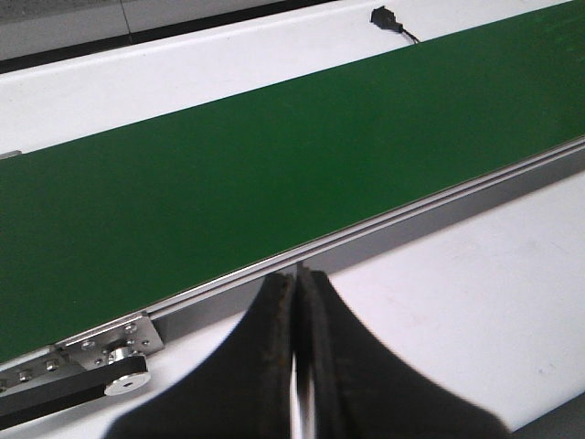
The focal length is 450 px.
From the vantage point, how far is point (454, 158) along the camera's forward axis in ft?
1.127

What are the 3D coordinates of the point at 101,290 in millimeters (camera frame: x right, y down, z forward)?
(-118, 56, 277)

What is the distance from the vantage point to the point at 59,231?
0.976 ft

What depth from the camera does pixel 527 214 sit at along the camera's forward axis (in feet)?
1.321

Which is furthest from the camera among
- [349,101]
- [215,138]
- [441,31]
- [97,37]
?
[441,31]

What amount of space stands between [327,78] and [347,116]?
0.153ft

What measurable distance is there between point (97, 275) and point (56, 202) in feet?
0.219

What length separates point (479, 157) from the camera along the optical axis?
13.58 inches

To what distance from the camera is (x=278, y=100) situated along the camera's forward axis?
371mm

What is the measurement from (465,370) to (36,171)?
0.340m

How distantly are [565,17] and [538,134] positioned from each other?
17.3 cm

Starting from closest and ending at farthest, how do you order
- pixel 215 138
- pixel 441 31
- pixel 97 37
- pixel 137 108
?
pixel 215 138 < pixel 137 108 < pixel 97 37 < pixel 441 31

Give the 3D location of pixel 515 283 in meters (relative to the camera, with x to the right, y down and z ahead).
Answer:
(0.180, 0.068, 0.365)

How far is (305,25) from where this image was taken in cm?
53.8

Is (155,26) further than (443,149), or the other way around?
(155,26)

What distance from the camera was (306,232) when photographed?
30.4 cm

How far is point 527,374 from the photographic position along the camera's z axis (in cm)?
32.6

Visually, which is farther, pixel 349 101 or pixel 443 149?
pixel 349 101

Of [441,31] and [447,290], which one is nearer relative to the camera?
[447,290]

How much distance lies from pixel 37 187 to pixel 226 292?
15.1 cm

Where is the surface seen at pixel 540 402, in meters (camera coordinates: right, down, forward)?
(0.173, 0.143, 0.316)

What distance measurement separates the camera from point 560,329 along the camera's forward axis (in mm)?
346

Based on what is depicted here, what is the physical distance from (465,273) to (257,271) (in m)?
0.179
